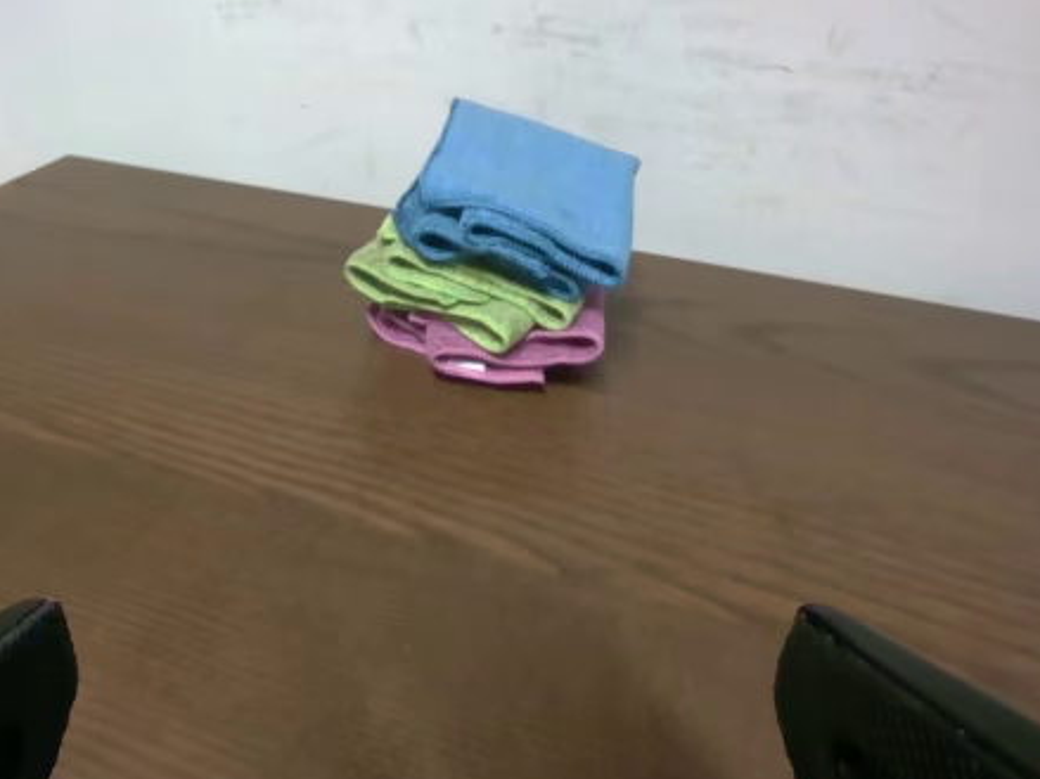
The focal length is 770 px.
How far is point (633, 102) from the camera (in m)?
0.592
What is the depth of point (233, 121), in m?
0.701
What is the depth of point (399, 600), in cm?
31.0
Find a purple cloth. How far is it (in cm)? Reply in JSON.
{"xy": [569, 346], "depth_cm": 42.2}
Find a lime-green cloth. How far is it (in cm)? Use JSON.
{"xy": [496, 308], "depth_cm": 40.7}
